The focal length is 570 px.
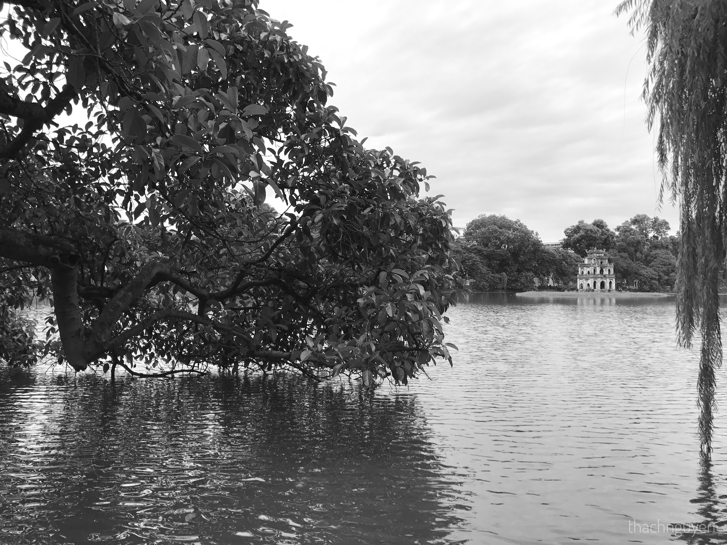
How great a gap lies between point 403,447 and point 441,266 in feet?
9.89

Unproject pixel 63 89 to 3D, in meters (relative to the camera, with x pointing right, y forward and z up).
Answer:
(-3.23, 6.09, 1.96)

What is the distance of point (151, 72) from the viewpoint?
167 inches

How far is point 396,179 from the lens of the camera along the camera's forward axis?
335 inches

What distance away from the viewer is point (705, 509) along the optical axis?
6270mm

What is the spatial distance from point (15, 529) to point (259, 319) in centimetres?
635

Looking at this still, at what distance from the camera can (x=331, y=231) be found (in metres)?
8.37

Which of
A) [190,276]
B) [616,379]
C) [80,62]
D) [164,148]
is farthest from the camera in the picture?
[616,379]

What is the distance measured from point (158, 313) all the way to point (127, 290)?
955 millimetres

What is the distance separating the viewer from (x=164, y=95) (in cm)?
411

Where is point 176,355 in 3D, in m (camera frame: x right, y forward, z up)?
(-4.57, 13.88, -2.03)

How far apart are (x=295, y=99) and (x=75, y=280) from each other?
4.03 meters

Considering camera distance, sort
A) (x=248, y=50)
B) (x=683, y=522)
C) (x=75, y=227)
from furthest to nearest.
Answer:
1. (x=75, y=227)
2. (x=248, y=50)
3. (x=683, y=522)

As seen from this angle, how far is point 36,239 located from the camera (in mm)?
6406

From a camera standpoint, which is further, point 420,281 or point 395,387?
point 395,387

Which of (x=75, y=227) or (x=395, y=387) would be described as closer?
(x=75, y=227)

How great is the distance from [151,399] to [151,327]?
2296 mm

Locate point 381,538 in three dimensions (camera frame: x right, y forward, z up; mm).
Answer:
(178, 5469, -2563)

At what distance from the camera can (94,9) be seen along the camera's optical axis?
4676 mm

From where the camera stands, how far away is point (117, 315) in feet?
24.0

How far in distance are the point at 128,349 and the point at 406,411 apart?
6.84 m

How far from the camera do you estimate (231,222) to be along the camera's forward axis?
11.2m

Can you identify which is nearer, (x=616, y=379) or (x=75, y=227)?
(x=75, y=227)
